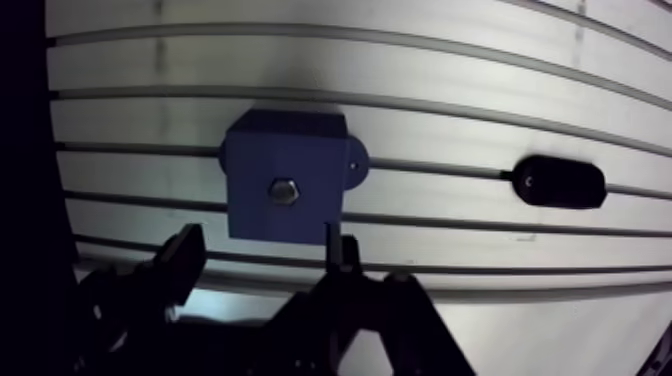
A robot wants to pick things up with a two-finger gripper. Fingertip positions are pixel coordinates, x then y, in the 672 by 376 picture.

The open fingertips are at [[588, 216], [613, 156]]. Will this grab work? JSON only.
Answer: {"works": false, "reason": "slips"}

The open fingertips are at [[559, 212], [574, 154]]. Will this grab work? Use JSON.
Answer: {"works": true}

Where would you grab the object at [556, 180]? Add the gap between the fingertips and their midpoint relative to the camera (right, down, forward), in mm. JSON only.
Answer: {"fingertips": [[546, 222], [574, 141]], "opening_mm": 81, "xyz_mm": [208, -14, 305]}

